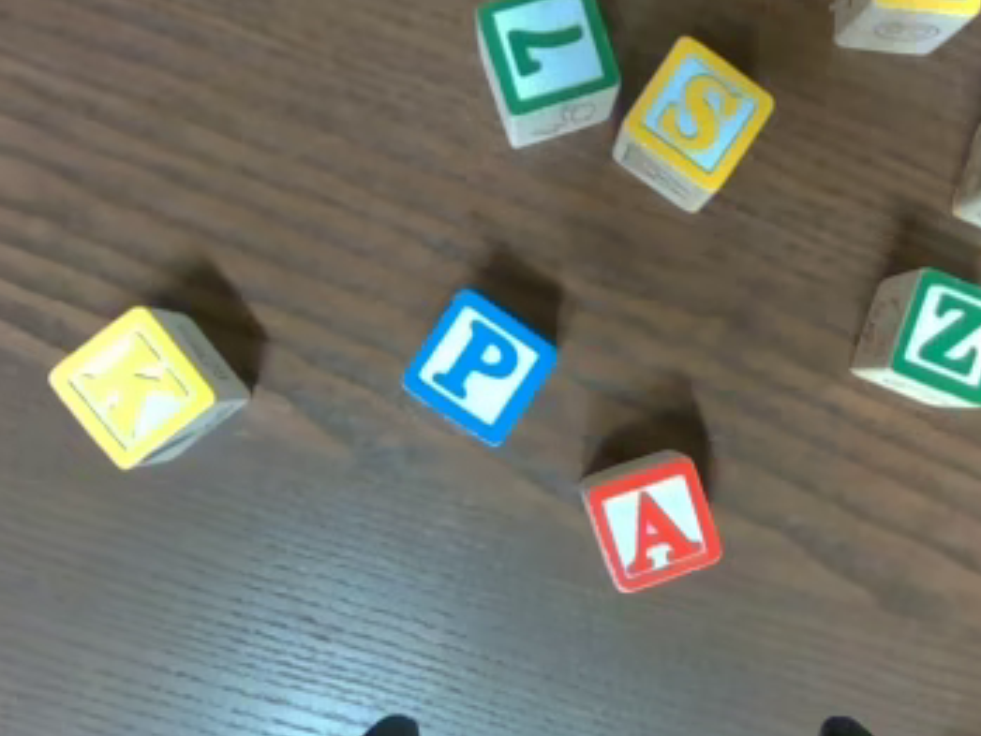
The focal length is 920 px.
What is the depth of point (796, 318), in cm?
27.0
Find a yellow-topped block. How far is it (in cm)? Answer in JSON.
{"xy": [147, 389], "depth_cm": 22.6}
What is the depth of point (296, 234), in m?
0.256
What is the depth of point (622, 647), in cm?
27.2
